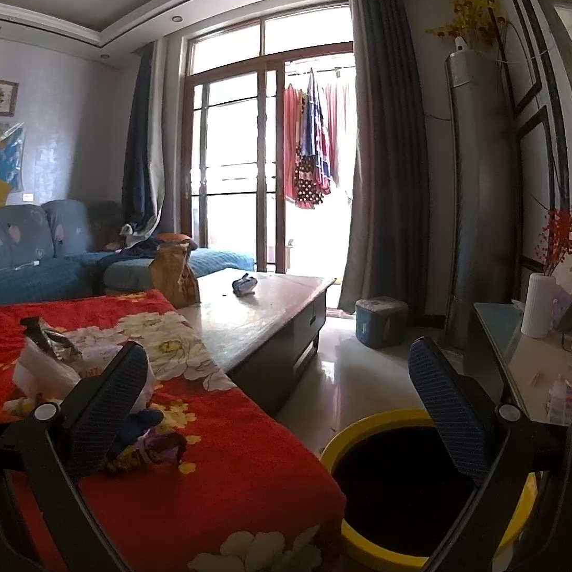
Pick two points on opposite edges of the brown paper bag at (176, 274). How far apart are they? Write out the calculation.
Actual size ≈ 16.6 cm
Edge pixels: (151, 279), (192, 272)
Apparent size = √((192 − 151)² + (279 − 272)²) = 42 px
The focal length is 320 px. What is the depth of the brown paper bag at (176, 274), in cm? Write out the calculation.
Depth = focal length × actual size ÷ apparent size = 320 × 16.6 ÷ 42 = 126.5 cm
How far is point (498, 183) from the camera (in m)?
1.46
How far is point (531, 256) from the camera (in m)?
1.34
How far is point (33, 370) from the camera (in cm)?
22.7
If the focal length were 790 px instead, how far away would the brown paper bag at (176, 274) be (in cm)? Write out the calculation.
Depth = focal length × actual size ÷ apparent size = 790 × 16.6 ÷ 42 = 312.2 cm
